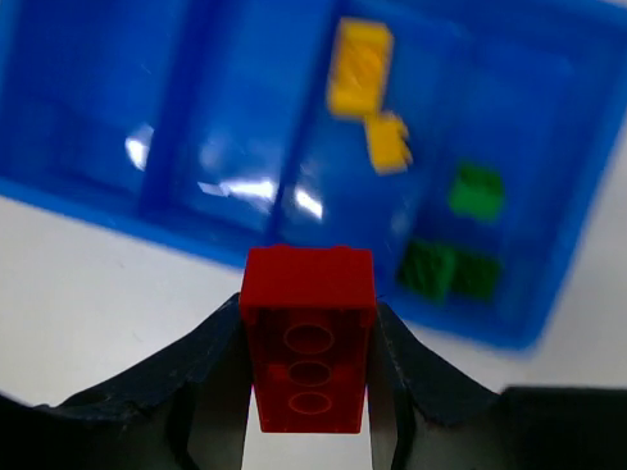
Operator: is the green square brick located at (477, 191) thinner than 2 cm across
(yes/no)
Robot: No
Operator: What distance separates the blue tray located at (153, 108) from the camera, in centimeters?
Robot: 35.2 cm
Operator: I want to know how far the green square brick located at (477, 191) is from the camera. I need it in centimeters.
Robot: 32.5 cm
